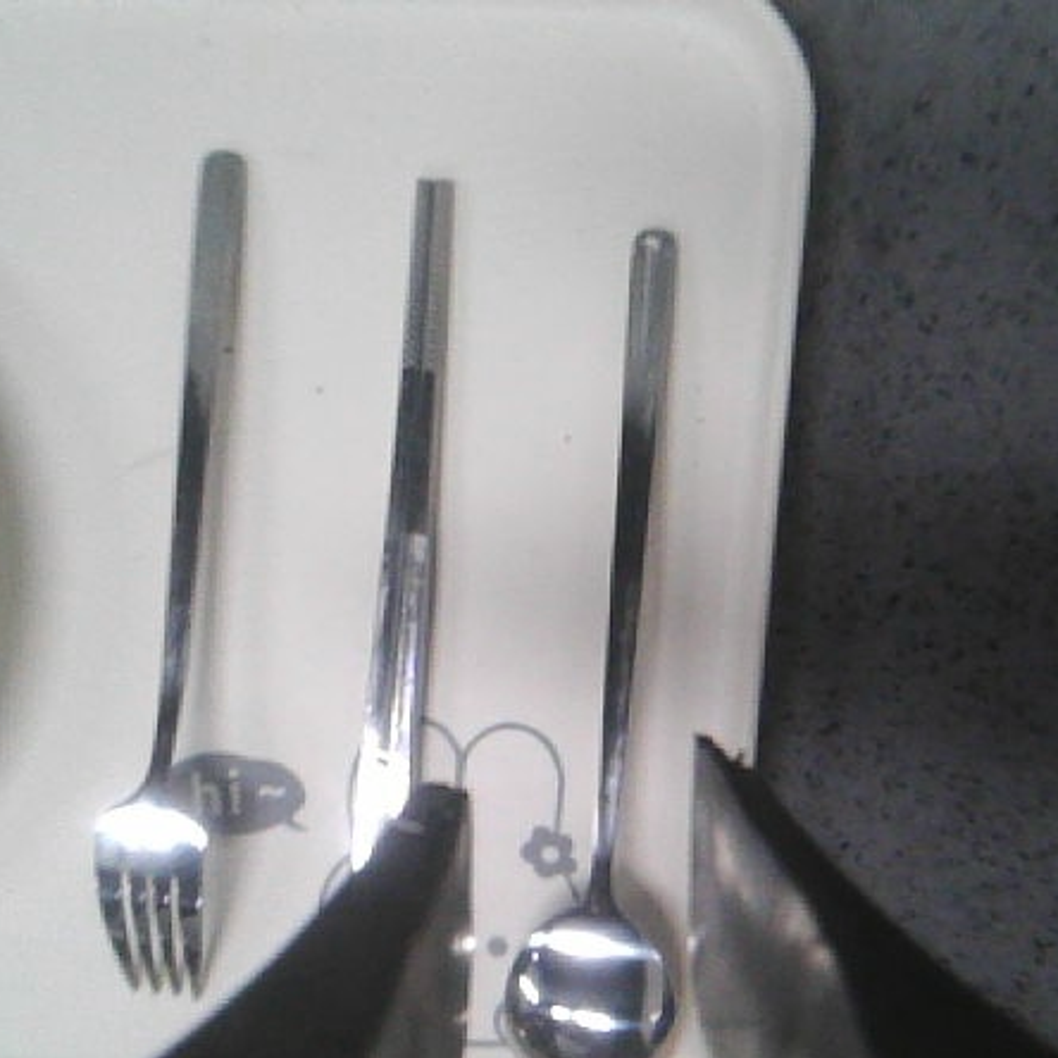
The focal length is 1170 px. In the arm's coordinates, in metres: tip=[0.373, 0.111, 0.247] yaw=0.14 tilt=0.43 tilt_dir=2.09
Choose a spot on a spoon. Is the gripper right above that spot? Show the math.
Spoon: pixel (589, 1006)
Where the gripper would land: (697, 718)
Error right in the picture ≈ -0.025 m
Error up in the picture ≈ -0.060 m
Picture right, in the arm's axes = (cos(yaw), sin(yaw)) = (cos(0.14), sin(0.14)) = (0.990, 0.140)
Picture up, in the arm's axes = (-sin(yaw), cos(yaw)) = (-0.140, 0.990)
Move = error right * picture right + error up * picture up = -0.025 * (0.990, 0.140) + (-0.060) * (-0.140, 0.990) = (-0.016, -0.063) m
Goal = tip + move = (0.373, 0.111) + (-0.016, -0.063) = (0.357, 0.048) m
Distance to move = sqrt((-0.016)^2 + (-0.063)^2) = 0.065 m
Lined up (within 0.02 m)? 0.065 >= 0.02, so no
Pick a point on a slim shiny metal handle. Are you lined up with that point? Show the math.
Slim shiny metal handle: pixel (654, 260)
Where the gripper would land: (697, 718)
Error right in the picture ≈ -0.007 m
Error up in the picture ≈ 0.096 m
Picture right, in the arm's axes = (cos(yaw), sin(yaw)) = (cos(0.14), sin(0.14)) = (0.990, 0.140)
Picture up, in the arm's axes = (-sin(yaw), cos(yaw)) = (-0.140, 0.990)
Move = error right * picture right + error up * picture up = -0.007 * (0.990, 0.140) + 0.096 * (-0.140, 0.990) = (-0.020, 0.094) m
Goal = tip + move = (0.373, 0.111) + (-0.020, 0.094) = (0.353, 0.205) m
Distance to move = sqrt((-0.020)^2 + 0.094^2) = 0.096 m
Lined up (within 0.02 m)? 0.096 >= 0.02, so no
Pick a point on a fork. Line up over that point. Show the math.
Fork: pixel (151, 844)
Where the gripper would land: (697, 718)
Error right in the picture ≈ -0.115 m
Error up in the picture ≈ -0.024 m
Picture right, in the arm's axes = (cos(yaw), sin(yaw)) = (cos(0.14), sin(0.14)) = (0.990, 0.140)
Picture up, in the arm's axes = (-sin(yaw), cos(yaw)) = (-0.140, 0.990)
Move = error right * picture right + error up * picture up = -0.115 * (0.990, 0.140) + (-0.024) * (-0.140, 0.990) = (-0.110, -0.040) m
Goal = tip + move = (0.373, 0.111) + (-0.110, -0.040) = (0.263, 0.071) m
Distance to move = sqrt((-0.110)^2 + (-0.040)^2) = 0.117 m
Already lined up (within 0.02 m)? 0.117 >= 0.02, so no
